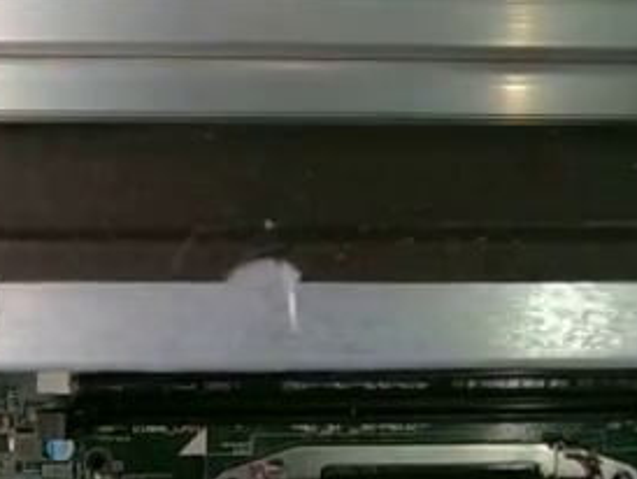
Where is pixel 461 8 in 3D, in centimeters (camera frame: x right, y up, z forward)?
(3.7, 6.0, 24.5)

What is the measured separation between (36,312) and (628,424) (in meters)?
0.20

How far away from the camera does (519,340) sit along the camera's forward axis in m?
0.07

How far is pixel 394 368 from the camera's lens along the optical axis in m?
0.07

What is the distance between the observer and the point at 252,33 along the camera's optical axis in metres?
0.24

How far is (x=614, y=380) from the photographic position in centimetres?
23.1

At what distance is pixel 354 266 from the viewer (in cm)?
7.0

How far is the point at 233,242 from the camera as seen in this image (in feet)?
0.22

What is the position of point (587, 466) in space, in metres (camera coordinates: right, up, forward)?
(0.063, -0.054, 0.231)

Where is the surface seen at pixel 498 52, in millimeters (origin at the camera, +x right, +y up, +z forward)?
(46, 49, 248)

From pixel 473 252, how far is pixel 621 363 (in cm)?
1.5

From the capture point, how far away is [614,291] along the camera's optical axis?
0.07 metres

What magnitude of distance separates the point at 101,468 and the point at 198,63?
0.10 metres

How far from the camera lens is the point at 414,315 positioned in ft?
0.23

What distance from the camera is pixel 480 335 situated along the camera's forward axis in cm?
7.2
